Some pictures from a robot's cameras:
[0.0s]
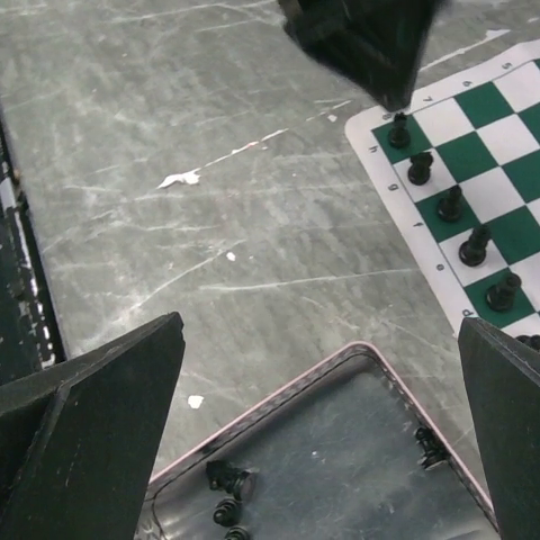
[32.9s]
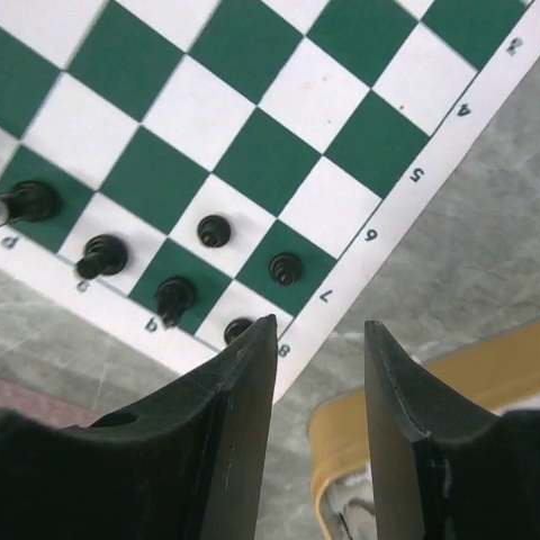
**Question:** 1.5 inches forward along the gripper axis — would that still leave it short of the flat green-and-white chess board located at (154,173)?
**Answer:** Yes.

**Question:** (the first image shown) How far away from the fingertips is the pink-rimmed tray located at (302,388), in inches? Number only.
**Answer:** 7.3

